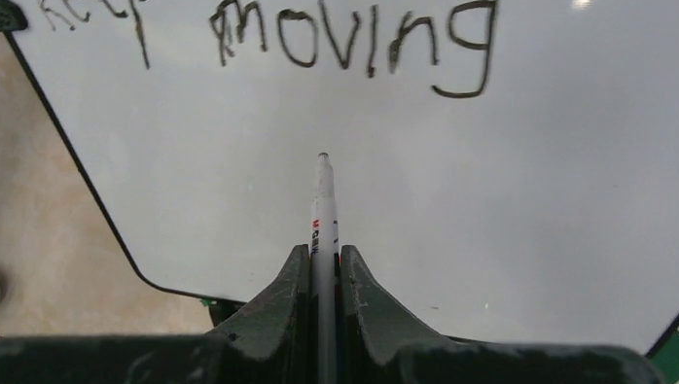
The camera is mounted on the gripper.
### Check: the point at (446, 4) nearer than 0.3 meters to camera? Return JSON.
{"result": true}

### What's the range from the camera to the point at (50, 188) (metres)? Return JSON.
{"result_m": 0.447}

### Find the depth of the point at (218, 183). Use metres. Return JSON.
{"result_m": 0.279}

